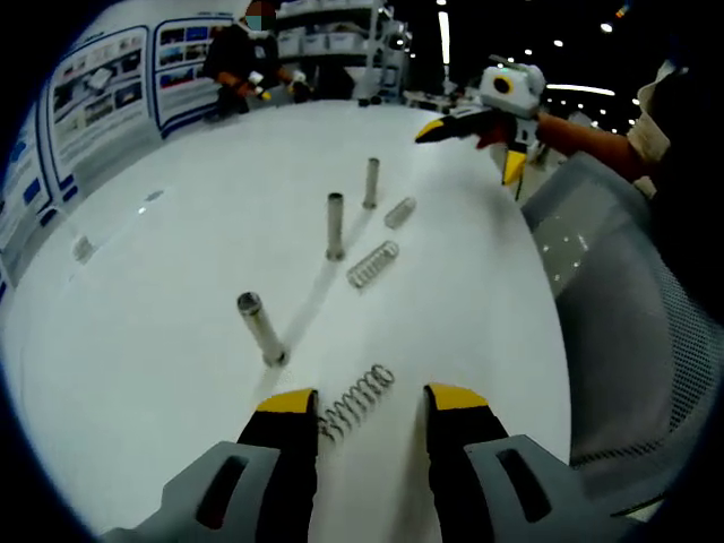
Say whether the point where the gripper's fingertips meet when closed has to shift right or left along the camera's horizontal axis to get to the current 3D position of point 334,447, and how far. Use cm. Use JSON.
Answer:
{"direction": "left", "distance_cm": 2.0}

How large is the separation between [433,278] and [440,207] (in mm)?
130

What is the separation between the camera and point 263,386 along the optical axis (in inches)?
4.83

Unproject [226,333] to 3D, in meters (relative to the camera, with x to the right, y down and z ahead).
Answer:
(-0.095, 0.039, 0.143)

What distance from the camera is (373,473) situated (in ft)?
0.310

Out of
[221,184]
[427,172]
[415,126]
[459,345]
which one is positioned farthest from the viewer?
[415,126]

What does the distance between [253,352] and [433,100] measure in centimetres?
565.8

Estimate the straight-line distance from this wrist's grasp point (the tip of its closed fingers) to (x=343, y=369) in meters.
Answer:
0.027

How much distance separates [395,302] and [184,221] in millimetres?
265

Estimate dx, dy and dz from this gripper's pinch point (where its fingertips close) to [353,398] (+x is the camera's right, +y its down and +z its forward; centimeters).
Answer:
(-1.0, 1.1, 0.9)

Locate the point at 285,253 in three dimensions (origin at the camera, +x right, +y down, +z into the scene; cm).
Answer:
(-7.0, -2.0, 20.2)

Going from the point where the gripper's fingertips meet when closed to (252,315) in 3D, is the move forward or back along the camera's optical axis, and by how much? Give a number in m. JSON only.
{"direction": "back", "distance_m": 0.022}

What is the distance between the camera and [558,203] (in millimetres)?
267

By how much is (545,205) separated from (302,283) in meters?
0.365

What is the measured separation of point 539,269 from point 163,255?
411 mm

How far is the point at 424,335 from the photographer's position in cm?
15.7

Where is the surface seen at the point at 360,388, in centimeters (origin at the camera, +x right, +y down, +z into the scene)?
(-0.3, 6.5, 12.9)

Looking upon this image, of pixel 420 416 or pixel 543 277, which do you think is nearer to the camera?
pixel 420 416

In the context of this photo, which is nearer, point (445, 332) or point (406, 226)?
point (445, 332)

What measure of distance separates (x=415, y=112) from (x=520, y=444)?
1430mm

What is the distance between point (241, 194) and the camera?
0.907 feet

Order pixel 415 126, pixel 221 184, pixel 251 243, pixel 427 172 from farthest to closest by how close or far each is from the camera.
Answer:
pixel 415 126 → pixel 427 172 → pixel 221 184 → pixel 251 243

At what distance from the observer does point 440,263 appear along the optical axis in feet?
0.690

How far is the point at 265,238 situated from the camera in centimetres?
21.5

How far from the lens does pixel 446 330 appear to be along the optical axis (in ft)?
0.528

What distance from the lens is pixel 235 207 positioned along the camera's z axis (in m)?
0.252

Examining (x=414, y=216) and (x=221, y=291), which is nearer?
(x=221, y=291)
